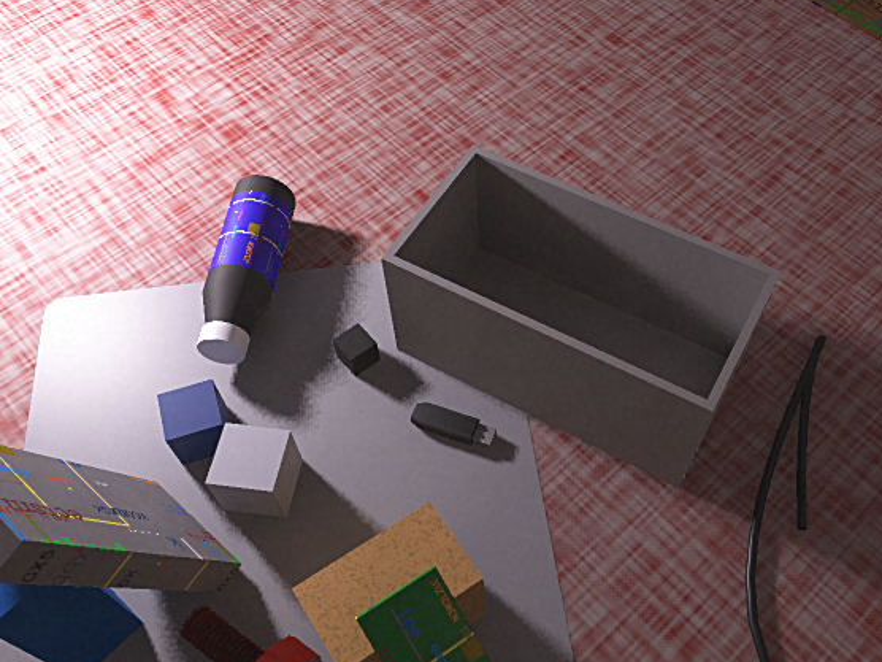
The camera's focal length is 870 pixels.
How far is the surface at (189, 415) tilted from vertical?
90 degrees
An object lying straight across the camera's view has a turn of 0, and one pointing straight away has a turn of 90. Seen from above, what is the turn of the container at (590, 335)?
31 degrees
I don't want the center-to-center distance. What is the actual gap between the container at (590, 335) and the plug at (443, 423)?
0.9 in
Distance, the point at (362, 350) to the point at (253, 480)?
4.4 in
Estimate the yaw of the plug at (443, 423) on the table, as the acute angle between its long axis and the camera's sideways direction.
22 degrees
